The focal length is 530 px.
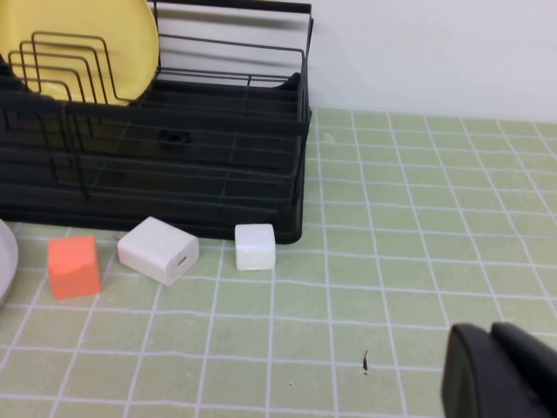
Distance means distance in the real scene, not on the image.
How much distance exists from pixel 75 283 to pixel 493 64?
1.939 ft

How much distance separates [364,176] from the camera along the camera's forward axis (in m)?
0.620

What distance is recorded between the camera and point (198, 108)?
671mm

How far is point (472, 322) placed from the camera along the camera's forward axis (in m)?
0.469

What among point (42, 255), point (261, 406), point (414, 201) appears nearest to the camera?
point (261, 406)

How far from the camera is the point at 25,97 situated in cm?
43.3

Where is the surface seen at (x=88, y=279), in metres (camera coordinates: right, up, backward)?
(-0.155, -0.049, -0.438)

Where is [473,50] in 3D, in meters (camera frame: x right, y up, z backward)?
(0.258, 0.224, -0.699)

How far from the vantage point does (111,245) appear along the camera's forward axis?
497 mm

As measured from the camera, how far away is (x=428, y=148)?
0.680m

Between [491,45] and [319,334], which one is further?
[491,45]

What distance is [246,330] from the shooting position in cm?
43.7

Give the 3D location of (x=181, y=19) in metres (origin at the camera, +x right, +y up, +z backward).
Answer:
(-0.122, 0.257, -0.680)

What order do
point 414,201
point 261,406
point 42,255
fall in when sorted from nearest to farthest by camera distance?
point 261,406
point 42,255
point 414,201

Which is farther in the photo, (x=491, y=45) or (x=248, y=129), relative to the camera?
(x=491, y=45)

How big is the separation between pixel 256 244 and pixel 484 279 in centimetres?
22.4

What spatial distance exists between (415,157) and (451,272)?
0.196 metres

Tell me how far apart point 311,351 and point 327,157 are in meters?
0.285

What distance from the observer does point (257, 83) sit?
0.727 metres

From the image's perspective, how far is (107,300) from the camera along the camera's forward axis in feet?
1.468

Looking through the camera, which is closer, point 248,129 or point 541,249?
point 248,129

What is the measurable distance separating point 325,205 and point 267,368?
0.214m

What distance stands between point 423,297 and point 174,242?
0.231 m
